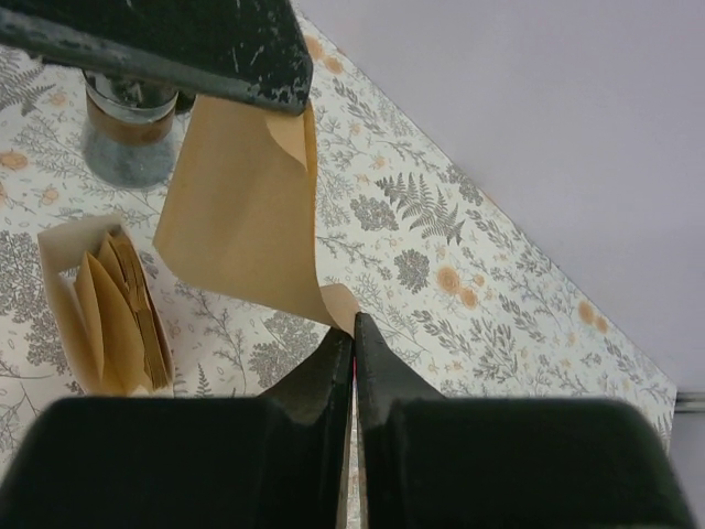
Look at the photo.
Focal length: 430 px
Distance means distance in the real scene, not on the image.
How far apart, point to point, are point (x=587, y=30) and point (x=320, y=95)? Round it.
About 33 cm.

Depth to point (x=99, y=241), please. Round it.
About 31 cm from the camera.

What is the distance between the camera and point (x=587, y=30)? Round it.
46 cm.

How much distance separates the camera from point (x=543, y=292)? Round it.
Depth: 69 cm.

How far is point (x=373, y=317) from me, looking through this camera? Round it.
Maybe 53 cm.

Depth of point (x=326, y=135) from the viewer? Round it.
Maybe 58 cm.

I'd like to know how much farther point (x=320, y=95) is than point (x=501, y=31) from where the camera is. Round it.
My estimate is 9 cm.

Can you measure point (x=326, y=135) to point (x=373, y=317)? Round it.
~25 cm

